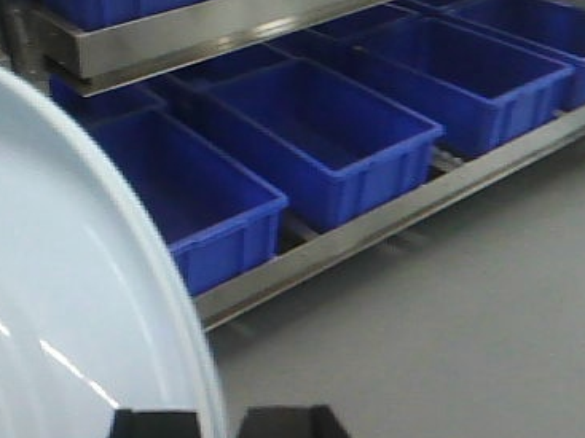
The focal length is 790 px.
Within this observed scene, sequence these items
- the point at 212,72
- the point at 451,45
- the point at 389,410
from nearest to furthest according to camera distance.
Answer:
the point at 389,410
the point at 212,72
the point at 451,45

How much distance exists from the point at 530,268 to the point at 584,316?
0.722 feet

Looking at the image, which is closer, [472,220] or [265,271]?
[265,271]

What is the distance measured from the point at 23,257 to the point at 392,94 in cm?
202.5

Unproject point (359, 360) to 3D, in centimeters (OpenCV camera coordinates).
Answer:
(14.3, 30.7, 170.6)

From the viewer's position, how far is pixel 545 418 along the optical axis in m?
1.541

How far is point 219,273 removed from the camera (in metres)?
1.542

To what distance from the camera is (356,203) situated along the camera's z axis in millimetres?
1758

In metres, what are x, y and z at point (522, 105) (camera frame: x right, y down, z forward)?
(0.569, -0.282, 2.057)

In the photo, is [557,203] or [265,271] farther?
[557,203]

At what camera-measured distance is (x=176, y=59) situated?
1319 mm

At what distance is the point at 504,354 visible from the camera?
1714mm

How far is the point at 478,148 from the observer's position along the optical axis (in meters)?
2.037

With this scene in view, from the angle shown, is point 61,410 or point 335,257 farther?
point 335,257

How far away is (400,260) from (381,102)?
41.8cm

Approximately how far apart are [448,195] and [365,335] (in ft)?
1.440

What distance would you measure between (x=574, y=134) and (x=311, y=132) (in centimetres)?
78.1

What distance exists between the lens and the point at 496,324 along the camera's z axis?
71.32 inches

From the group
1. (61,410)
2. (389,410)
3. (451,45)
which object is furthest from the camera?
(451,45)

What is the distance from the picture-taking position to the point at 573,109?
2294mm

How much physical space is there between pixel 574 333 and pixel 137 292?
5.762 ft

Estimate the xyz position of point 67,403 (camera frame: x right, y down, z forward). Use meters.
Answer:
(-0.047, 0.039, 0.161)

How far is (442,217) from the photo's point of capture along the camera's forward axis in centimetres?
224.7
